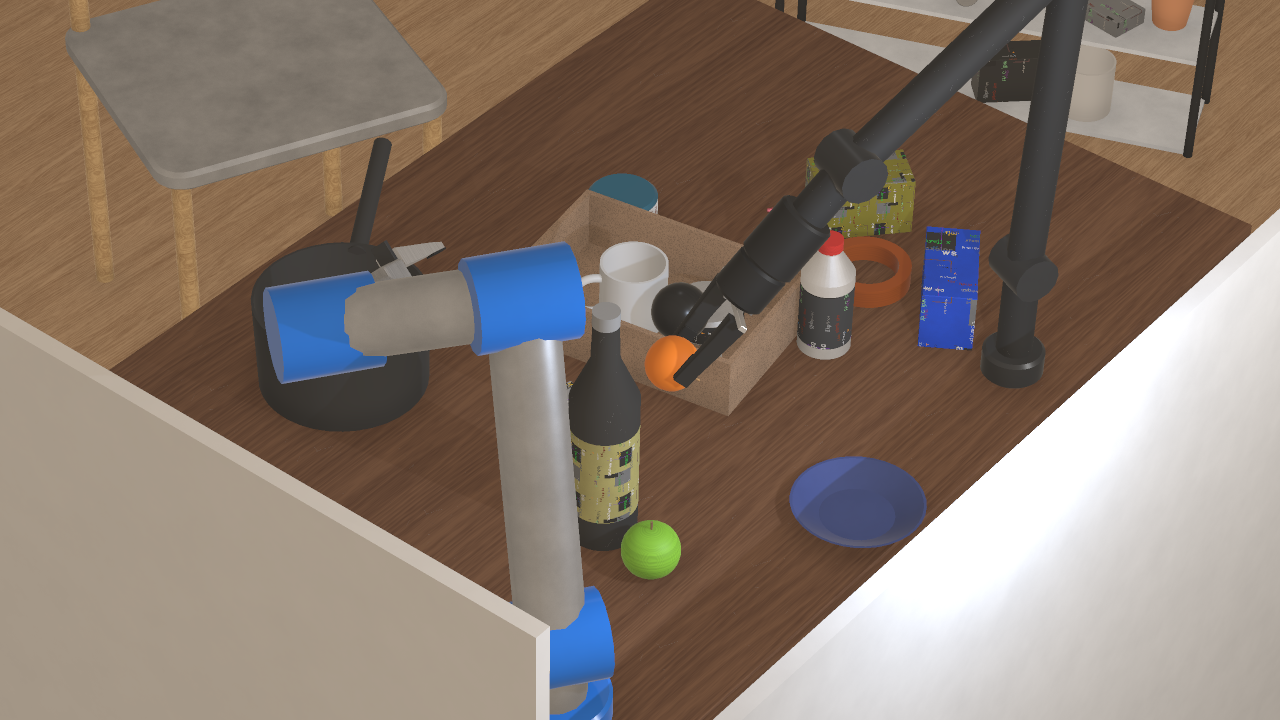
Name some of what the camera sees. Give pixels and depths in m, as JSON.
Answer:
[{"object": "mug", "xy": [631, 280], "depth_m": 4.078}, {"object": "ball", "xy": [674, 306], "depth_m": 3.948}]

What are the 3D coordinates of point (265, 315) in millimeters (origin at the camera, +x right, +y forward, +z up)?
(-368, 3435, 44)

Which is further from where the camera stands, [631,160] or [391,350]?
[631,160]

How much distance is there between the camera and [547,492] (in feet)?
11.18

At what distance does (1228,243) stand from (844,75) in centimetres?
56.0

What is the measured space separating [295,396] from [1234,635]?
1.14m

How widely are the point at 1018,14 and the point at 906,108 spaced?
0.15 meters

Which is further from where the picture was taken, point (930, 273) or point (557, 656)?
point (930, 273)

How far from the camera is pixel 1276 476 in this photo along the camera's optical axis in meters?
3.99

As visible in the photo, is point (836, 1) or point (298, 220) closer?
point (298, 220)

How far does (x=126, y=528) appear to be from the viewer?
11.682ft

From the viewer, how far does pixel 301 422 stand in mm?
3907

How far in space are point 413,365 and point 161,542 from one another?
0.47m

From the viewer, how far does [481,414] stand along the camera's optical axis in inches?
154.76

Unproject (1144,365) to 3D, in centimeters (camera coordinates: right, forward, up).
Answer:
(50.7, 351.4, -0.6)

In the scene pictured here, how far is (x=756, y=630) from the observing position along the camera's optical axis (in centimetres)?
367.2

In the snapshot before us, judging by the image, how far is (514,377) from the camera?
3364 mm

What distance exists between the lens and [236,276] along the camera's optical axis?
17.539 ft
